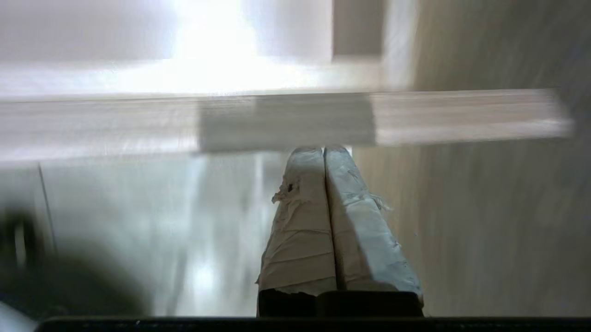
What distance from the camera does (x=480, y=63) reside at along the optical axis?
24.9cm

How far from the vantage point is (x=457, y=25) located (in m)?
0.28

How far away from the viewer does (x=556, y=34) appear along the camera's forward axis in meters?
0.20

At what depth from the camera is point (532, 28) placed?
0.687ft

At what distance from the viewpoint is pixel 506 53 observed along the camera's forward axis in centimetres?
22.5

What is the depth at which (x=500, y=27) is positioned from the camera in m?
0.23
